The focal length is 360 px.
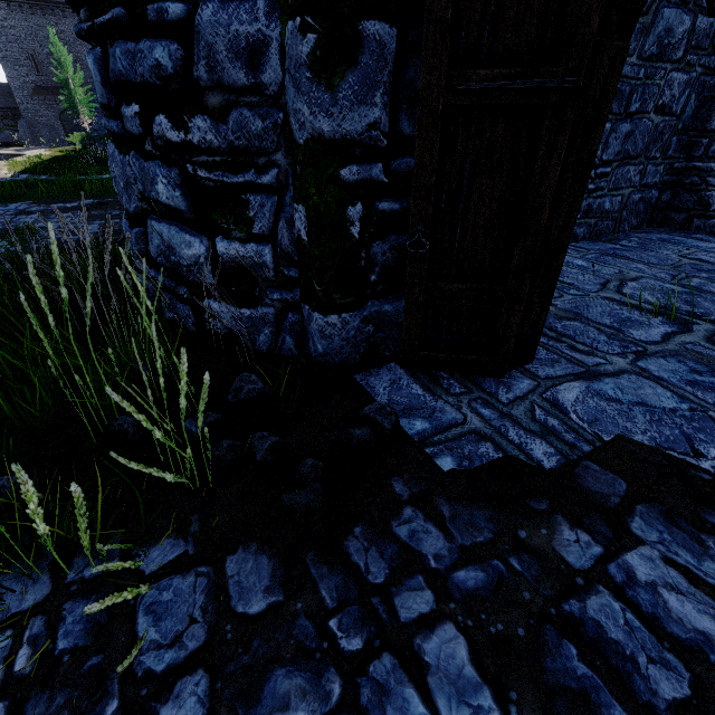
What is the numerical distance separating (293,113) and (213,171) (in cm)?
90

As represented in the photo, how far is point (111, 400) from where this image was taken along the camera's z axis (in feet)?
8.01

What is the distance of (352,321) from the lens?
8.54ft

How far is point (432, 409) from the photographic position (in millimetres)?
2504

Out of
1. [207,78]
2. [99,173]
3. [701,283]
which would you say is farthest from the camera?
[99,173]

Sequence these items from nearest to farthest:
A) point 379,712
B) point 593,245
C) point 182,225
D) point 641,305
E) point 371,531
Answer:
point 379,712 < point 371,531 < point 182,225 < point 641,305 < point 593,245

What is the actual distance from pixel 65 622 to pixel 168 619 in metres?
0.41

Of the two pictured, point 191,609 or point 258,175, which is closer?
point 191,609

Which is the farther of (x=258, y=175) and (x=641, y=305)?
(x=641, y=305)

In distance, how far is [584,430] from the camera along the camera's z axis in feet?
7.62

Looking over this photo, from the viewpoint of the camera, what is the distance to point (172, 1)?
7.41 feet

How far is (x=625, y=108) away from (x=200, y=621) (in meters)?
7.66

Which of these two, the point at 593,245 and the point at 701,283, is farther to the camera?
the point at 593,245

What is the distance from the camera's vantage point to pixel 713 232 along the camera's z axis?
21.8ft

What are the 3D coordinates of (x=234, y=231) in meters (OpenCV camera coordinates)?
(-0.95, -0.97, 2.76)

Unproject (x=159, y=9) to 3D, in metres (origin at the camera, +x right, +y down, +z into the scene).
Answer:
(-1.27, -2.23, 2.29)

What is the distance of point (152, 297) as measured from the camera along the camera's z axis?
12.1ft

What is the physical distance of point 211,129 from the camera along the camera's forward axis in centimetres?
251

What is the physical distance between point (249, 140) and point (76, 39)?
6451cm

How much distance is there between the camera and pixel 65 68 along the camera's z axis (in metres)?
39.0

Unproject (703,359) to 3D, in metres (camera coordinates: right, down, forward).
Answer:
(2.95, 0.01, 3.04)

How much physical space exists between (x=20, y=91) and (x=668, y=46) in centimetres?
6513

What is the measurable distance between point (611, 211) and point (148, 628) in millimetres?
8159
